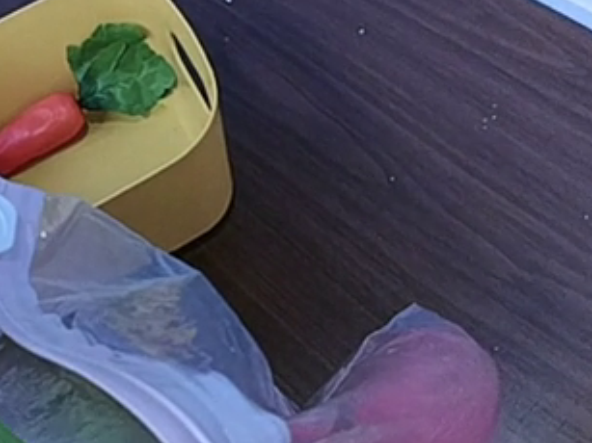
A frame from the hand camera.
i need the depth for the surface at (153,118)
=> 53.7 centimetres
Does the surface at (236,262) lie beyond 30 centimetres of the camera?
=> Yes
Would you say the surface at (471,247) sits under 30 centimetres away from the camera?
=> No
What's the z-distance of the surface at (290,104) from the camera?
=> 53.2 centimetres
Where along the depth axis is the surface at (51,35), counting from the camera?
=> 48.7 centimetres
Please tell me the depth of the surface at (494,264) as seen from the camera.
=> 44.5 centimetres
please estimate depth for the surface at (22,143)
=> 50.8 centimetres
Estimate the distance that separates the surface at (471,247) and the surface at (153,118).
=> 27.9 centimetres
